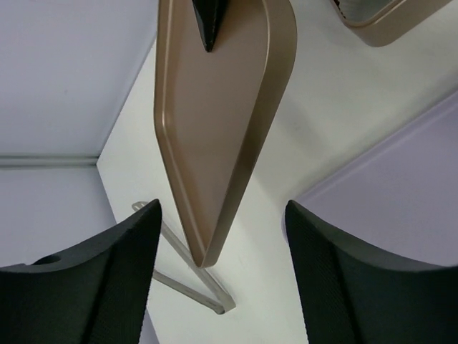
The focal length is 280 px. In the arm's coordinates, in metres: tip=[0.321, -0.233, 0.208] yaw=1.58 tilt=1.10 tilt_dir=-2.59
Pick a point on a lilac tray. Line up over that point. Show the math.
Lilac tray: at (393, 197)
Where the gripper would land: (225, 207)
Error right in the picture ≈ 0.035 m
Error up in the picture ≈ -0.004 m
Picture right, in the arm's axes = (cos(yaw), sin(yaw)) = (cos(1.58), sin(1.58)) = (-0.009, 1.000)
Picture up, in the arm's axes = (-sin(yaw), cos(yaw)) = (-1.000, -0.009)
Move = error right × picture right + error up × picture up = 0.035 × (-0.009, 1.000) + (-0.004) × (-1.000, -0.009) = (0.004, 0.035) m
Goal = tip + move = (0.321, -0.233) + (0.004, 0.035) = (0.325, -0.198) m
Length of the move = √(0.004² + 0.035²) = 0.035 m
Already lined up (within 0.02 m)? 0.035 ≥ 0.02, so no
